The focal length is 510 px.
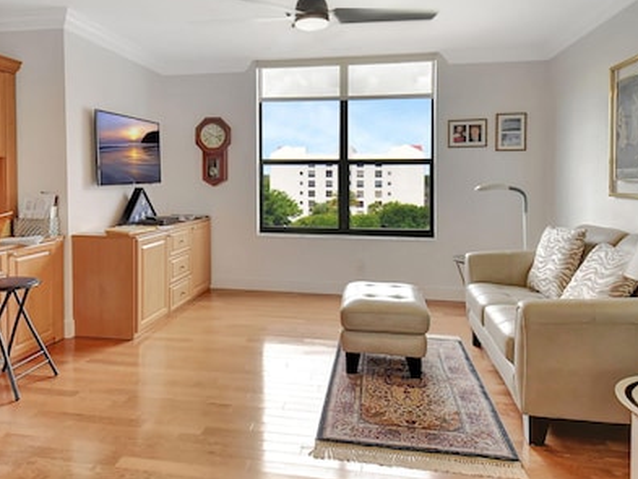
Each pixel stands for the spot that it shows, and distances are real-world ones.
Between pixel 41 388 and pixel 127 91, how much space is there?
292 cm

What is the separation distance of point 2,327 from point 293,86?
359 centimetres

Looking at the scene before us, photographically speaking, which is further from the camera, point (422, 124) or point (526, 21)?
point (422, 124)

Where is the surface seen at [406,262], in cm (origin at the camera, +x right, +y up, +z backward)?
(90, -23, -541)

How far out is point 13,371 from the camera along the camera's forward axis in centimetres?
331

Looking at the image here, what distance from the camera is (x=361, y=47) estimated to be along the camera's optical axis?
4924 millimetres

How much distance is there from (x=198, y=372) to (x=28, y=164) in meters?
2.13

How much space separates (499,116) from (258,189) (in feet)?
8.51

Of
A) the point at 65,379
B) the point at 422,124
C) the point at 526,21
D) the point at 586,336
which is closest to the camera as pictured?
the point at 586,336

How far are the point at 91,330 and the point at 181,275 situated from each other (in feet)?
3.51

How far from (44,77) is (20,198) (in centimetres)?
95

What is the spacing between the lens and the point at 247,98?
216 inches

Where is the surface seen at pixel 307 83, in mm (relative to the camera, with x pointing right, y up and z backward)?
(-130, 1692, -5451)

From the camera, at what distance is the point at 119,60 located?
182 inches

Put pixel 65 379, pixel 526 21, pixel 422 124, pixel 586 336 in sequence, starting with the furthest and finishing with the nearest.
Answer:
pixel 422 124 → pixel 526 21 → pixel 65 379 → pixel 586 336

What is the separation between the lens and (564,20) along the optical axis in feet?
13.6

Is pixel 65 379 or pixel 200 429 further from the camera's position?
pixel 65 379

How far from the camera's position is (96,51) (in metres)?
4.19

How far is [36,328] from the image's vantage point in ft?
12.0

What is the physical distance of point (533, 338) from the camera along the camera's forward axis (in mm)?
2413

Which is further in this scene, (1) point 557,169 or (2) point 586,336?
(1) point 557,169

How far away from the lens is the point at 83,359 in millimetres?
3546

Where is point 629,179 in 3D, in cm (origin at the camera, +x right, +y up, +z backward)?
(203, 40, -345)
